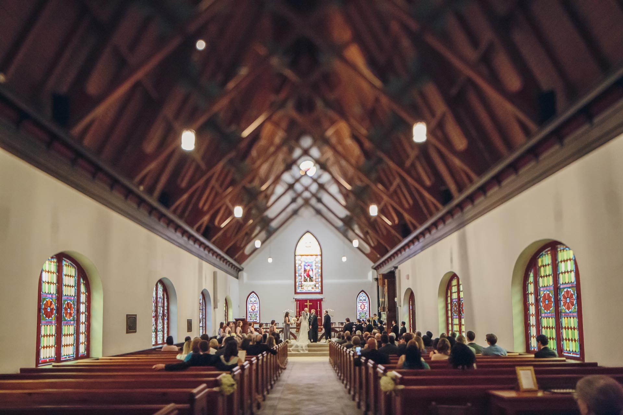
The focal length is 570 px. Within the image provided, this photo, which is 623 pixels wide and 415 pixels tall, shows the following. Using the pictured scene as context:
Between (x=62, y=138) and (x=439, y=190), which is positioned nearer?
(x=62, y=138)

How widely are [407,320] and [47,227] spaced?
50.3 feet

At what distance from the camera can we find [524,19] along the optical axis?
26.1 ft

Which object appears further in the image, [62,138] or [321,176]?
[321,176]

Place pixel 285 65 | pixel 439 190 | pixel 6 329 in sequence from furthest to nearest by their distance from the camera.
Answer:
pixel 439 190
pixel 285 65
pixel 6 329

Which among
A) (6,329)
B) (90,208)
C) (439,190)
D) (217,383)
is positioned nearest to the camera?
(217,383)

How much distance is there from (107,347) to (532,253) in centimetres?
801

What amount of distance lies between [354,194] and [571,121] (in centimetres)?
1127

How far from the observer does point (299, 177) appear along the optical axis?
21516 mm

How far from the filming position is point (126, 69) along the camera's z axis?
883 centimetres

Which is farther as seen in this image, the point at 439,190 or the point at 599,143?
the point at 439,190

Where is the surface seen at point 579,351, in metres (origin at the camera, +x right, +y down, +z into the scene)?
(4.02, 2.16, 8.54)

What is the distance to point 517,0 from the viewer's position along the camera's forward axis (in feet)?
25.4

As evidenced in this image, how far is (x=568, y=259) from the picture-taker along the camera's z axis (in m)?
8.95

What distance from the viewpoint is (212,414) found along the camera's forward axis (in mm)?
5848

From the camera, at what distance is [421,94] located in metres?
11.8

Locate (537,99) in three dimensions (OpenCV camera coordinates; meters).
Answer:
(3.53, -1.68, 8.89)

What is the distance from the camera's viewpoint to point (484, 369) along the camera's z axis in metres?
6.70

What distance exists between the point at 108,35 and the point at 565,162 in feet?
22.6

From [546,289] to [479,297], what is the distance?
107 inches

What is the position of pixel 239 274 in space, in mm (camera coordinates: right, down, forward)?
(-3668, 3404, 28938)

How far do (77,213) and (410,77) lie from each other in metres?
6.68

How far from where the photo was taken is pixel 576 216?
8047mm
